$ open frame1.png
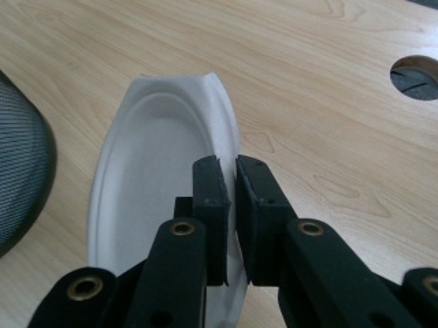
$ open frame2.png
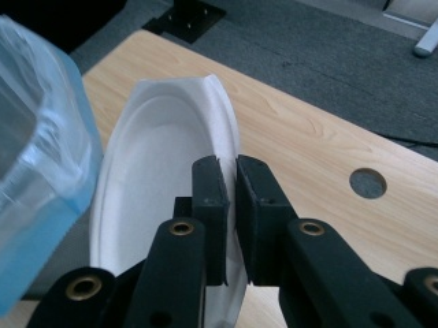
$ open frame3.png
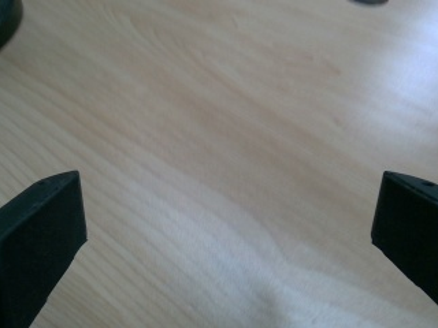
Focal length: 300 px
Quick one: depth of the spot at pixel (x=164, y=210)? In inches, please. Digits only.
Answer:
6.9
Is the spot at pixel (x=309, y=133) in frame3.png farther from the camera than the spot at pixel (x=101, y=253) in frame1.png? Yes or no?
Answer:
yes
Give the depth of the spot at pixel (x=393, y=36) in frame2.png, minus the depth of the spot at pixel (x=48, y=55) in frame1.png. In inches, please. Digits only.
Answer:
43.8
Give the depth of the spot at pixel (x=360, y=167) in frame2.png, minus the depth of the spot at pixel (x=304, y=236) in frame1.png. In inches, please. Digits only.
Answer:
15.1
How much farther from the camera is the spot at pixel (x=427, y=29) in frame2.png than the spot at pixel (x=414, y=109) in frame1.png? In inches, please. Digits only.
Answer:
45.8
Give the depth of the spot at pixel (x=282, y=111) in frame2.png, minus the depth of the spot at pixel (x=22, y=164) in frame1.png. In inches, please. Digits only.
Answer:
11.4
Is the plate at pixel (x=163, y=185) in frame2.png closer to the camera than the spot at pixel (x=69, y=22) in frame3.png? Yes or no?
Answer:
yes
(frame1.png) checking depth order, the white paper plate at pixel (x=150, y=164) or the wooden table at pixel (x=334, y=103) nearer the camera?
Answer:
white paper plate
